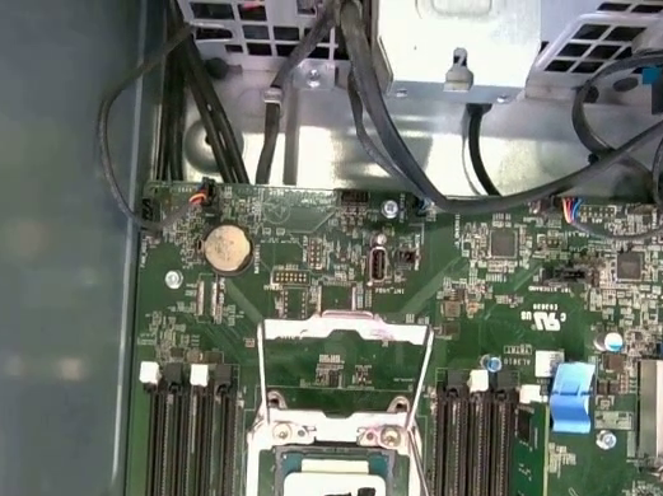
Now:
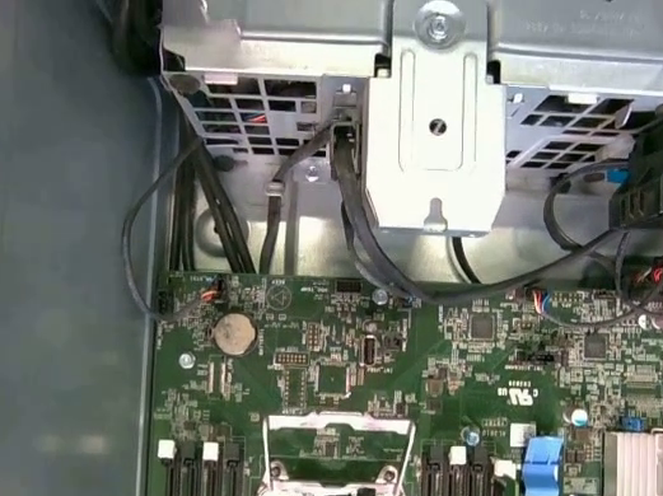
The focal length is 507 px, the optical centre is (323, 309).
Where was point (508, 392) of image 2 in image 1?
[532, 316]
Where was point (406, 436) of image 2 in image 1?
[419, 361]
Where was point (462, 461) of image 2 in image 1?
[484, 386]
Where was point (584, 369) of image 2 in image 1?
[617, 291]
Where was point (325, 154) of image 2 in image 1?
[328, 55]
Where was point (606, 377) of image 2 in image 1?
[641, 300]
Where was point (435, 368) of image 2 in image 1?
[452, 288]
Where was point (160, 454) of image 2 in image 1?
[143, 378]
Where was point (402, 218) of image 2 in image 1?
[420, 72]
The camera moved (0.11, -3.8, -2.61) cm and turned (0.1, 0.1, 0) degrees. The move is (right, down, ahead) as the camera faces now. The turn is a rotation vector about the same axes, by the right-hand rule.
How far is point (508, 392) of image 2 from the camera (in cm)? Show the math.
Same point in image 1: (532, 316)
Lens distortion: small
Corrected for the turn = (532, 316) rotated by (-0.1, -0.1, 0) degrees = (531, 317)
Parallax in y = 317 − 392 = -75 px
Pixels from centre = 317 − 309 = 8 px
Depth = (focal length × move down − pixels from centre × move ahead) / parallax = (507 × (-3.8) − 8 × (-2.61)) / (-75) = (-1926.6 − (-20.88)) / (-75) = -1905.72 / (-75) = 25.4 cm
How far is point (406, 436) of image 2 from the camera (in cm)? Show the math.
Same point in image 1: (419, 361)
Lens distortion: small
Corrected for the turn = (419, 361) rotated by (-0.1, -0.1, 0) degrees = (418, 362)
Parallax in y = 362 − 436 = -74 px
Pixels from centre = 362 − 309 = 53 px
Depth = (focal length × move down − pixels from centre × move ahead) / parallax = (507 × (-3.8) − 53 × (-2.61)) / (-74) = (-1926.6 − (-138.33)) / (-74) = -1788.27 / (-74) = 24.2 cm
